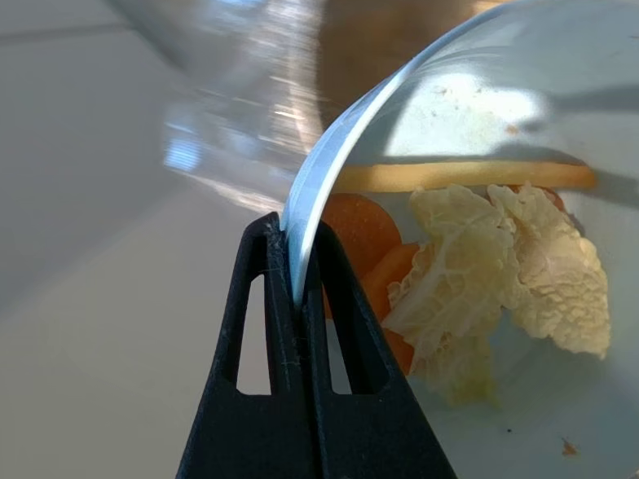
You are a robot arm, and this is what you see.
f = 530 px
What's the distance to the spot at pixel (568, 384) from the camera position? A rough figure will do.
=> 0.17 metres
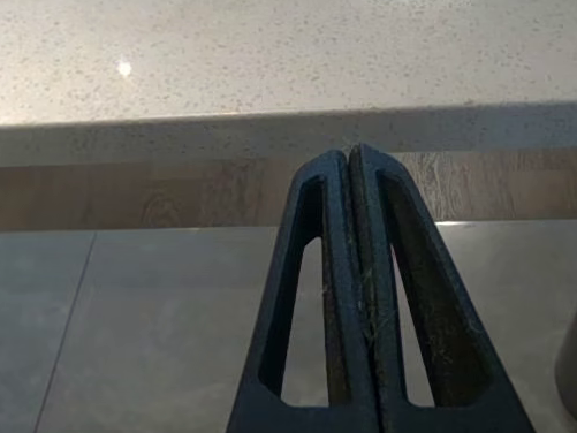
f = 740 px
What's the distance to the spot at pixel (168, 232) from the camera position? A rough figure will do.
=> 1.46 metres
